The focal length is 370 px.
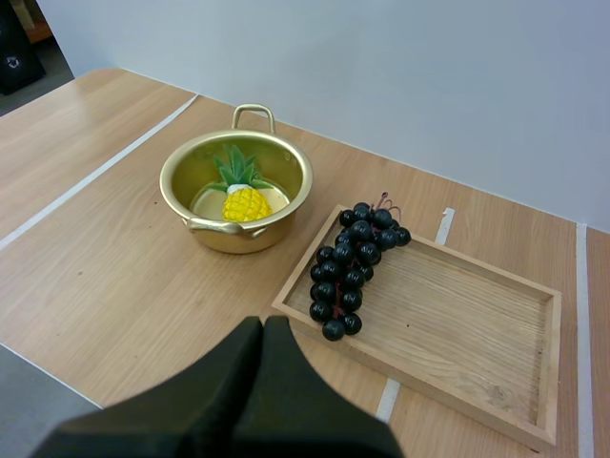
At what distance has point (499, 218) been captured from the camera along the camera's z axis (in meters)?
0.49

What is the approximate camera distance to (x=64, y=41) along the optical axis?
2.338 feet

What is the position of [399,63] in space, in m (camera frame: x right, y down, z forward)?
(0.114, -0.208, 0.456)

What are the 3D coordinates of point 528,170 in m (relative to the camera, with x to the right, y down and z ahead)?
(0.284, -0.080, 0.474)

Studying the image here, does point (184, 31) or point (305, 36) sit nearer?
point (305, 36)

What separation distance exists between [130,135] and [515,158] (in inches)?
21.63

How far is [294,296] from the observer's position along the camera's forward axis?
0.39 metres

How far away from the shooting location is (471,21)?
391 mm

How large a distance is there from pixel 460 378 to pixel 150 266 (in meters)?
0.34

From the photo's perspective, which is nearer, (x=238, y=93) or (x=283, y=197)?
(x=283, y=197)

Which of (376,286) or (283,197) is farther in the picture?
(283,197)

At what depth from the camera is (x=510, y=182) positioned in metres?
0.50

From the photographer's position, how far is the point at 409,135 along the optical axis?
52.0cm

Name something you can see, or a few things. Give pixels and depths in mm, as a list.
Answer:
- flat rectangular wooden tray [457,325]: 375 mm

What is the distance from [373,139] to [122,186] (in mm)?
357

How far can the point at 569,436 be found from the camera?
321 mm

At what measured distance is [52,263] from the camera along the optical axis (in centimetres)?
40.7

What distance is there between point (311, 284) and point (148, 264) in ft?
0.60
